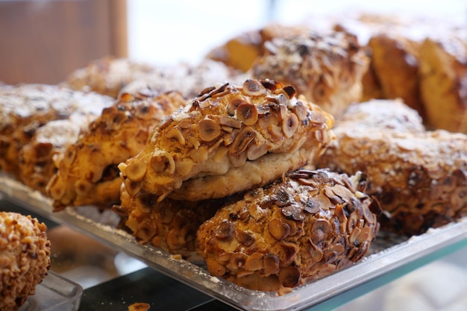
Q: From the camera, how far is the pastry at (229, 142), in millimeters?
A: 431 mm.
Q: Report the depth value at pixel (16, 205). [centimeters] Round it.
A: 58 cm.
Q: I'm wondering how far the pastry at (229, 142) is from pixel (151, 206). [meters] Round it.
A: 0.06 m.
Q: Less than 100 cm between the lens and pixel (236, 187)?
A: Yes.
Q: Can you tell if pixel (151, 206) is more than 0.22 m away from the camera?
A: Yes.
